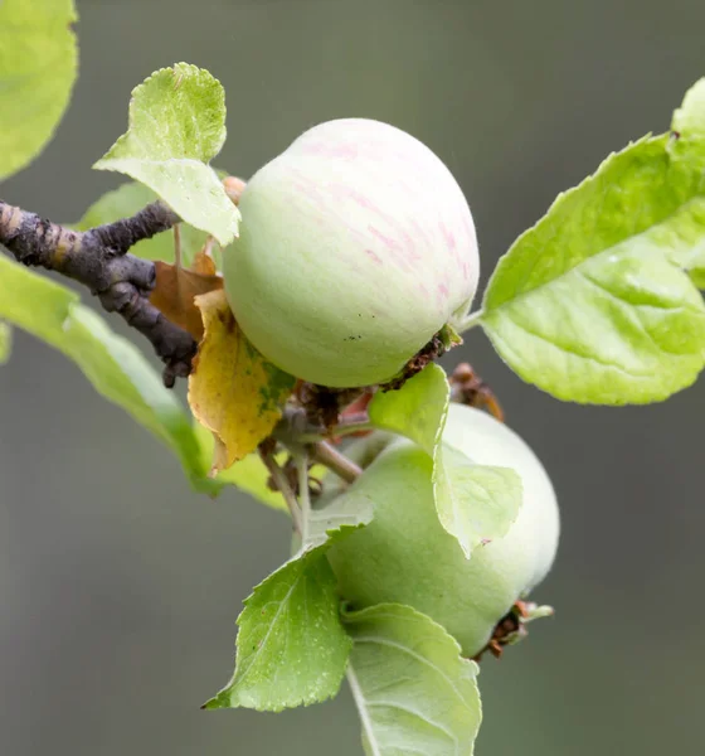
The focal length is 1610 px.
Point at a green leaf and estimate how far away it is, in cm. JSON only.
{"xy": [453, 471], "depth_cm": 34.8}
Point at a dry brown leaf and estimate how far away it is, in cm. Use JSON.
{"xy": [233, 386], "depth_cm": 36.2}
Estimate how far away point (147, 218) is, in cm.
35.1
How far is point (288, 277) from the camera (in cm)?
33.4
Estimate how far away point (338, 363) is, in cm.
34.3
